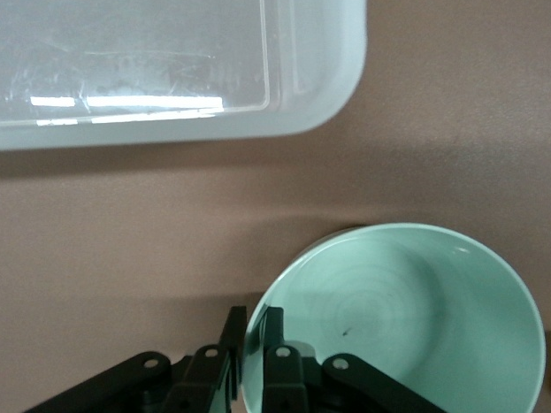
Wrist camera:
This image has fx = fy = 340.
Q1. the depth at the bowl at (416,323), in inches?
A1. ~7.0 inches.

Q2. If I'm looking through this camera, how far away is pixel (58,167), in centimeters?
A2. ~16.0 centimeters.

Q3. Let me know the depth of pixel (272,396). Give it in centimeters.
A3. ~8.8 centimeters.

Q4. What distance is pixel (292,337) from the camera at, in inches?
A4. ~6.9 inches.

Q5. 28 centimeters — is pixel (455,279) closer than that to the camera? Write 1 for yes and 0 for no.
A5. 1

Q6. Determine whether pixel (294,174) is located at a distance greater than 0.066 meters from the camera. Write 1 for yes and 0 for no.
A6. 1

